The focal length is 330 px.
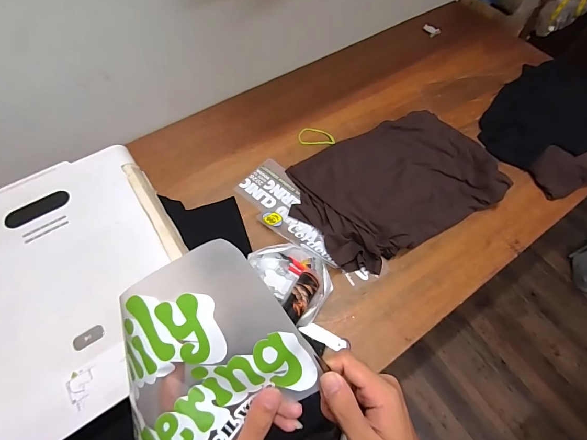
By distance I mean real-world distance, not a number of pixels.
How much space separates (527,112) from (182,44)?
3.465ft

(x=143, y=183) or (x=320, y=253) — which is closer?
(x=143, y=183)

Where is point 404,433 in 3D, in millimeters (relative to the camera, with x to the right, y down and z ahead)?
(84, 162, 251)

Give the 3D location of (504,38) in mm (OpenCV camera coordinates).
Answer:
(798, -689, 1255)

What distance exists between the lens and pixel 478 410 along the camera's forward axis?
4.594 feet

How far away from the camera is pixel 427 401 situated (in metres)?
1.376

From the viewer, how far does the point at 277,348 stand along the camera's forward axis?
25.2 centimetres

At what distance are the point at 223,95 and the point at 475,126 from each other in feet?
2.739

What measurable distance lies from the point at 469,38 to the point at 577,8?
1.096 ft

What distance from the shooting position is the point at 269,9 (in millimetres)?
1101

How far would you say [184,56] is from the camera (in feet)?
3.372

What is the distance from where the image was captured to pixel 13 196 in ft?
2.253

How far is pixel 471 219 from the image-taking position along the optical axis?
890 millimetres

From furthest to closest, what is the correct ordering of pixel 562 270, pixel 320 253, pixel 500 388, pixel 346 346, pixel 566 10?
pixel 562 270
pixel 500 388
pixel 566 10
pixel 320 253
pixel 346 346

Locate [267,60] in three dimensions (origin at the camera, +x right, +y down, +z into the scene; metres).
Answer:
(-0.092, -0.570, 1.181)

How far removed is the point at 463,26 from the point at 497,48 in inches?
6.33

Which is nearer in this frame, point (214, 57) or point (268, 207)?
point (268, 207)

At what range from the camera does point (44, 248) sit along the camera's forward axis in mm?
640

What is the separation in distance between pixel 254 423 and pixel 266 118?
3.085ft

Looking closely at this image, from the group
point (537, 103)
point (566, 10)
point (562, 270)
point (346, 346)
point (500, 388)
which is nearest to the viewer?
point (346, 346)

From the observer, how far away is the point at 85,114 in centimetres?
92.3

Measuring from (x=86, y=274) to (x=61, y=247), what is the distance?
0.278 feet
